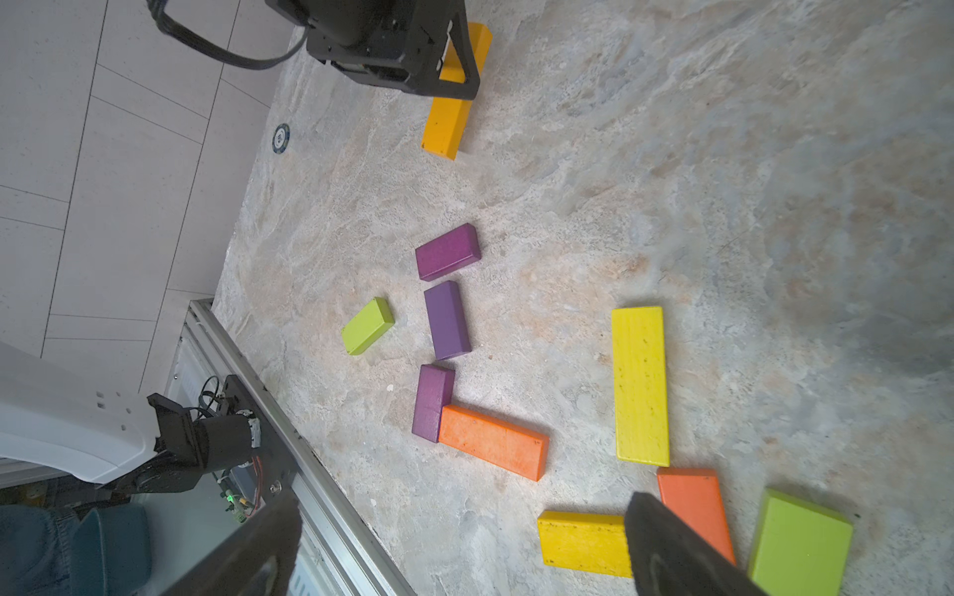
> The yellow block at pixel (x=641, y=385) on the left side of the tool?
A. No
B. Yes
A.
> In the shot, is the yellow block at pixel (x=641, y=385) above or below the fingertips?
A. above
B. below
A.
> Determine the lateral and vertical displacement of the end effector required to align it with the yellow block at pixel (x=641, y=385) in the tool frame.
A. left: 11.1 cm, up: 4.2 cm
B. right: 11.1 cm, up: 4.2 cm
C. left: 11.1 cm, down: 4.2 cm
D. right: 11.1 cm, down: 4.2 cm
D.
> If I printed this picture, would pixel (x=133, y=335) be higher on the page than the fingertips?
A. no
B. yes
B.
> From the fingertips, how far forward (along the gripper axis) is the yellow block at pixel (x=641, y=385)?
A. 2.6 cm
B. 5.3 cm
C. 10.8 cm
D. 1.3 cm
C.
